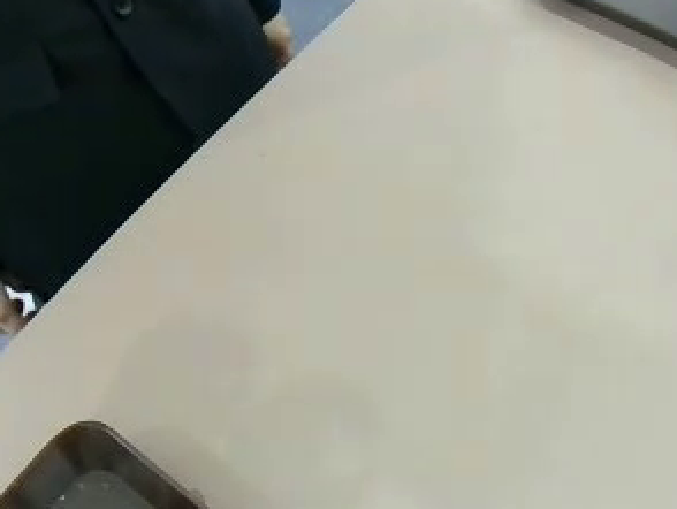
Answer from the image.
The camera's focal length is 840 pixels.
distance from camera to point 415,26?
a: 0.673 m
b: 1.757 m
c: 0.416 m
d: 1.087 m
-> a
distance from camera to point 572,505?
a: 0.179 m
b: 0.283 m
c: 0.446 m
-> c
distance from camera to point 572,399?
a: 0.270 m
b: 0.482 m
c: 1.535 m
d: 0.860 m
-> b
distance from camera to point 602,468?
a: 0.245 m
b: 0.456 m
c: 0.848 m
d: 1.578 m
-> b
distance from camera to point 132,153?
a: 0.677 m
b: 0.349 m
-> a
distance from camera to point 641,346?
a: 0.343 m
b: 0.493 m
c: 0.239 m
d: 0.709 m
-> b
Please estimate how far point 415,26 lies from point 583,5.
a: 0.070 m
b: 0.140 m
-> b
